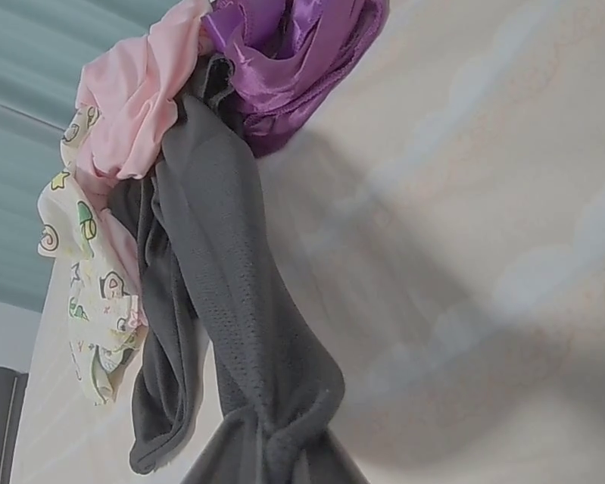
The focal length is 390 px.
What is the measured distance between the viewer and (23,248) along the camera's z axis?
200.9cm

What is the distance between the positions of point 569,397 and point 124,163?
30.8 centimetres

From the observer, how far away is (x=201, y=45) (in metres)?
0.275

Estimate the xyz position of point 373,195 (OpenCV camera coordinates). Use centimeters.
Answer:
(3.2, -2.0, 17.4)

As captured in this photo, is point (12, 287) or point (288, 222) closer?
point (288, 222)

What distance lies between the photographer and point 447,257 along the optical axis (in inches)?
5.39

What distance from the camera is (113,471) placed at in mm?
316

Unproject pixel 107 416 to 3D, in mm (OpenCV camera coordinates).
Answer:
(-200, 187, 365)

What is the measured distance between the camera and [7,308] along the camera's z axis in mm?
2296

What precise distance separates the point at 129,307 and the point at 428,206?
237 mm

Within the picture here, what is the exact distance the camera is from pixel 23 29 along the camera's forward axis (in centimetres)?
114.1

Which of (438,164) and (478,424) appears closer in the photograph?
(478,424)

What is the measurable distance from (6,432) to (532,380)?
2.871 meters

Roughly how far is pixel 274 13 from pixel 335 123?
86 millimetres

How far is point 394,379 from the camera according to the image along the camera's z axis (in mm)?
139

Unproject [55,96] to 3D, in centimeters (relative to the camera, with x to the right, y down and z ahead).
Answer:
(-103.7, -60.3, 138.9)

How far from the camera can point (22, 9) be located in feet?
3.561

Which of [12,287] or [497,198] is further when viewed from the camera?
[12,287]

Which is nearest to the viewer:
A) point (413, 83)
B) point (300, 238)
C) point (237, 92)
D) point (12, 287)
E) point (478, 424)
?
point (478, 424)

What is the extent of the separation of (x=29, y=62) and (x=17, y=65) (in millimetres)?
57

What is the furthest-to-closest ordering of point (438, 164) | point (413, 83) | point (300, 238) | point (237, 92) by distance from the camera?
point (237, 92), point (300, 238), point (413, 83), point (438, 164)

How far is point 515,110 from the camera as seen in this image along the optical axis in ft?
0.420

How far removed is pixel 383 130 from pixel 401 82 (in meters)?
0.026
